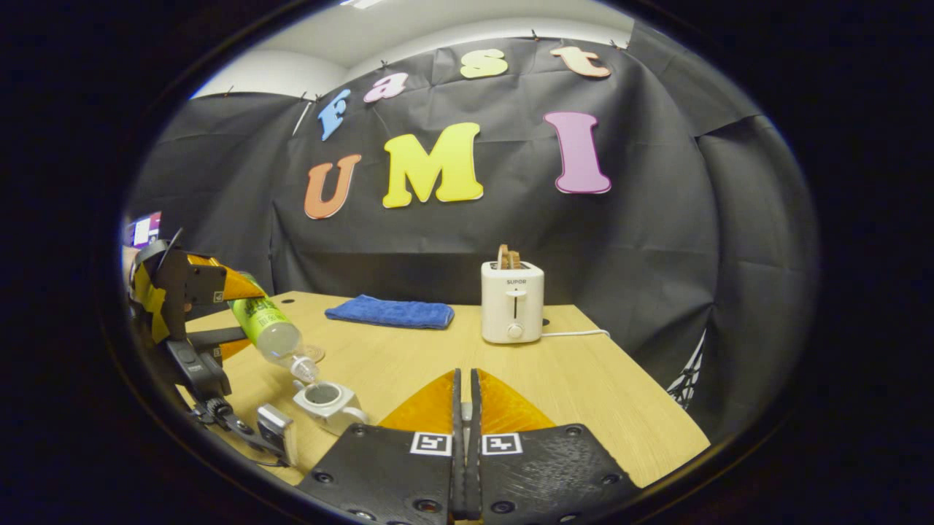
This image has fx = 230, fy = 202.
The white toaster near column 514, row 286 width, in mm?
Approximately 118 mm.
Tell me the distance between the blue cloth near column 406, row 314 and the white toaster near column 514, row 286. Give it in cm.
Roughly 29.3 cm in a straight line.
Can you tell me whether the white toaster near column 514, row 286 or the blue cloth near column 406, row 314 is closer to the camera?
The white toaster, I think.
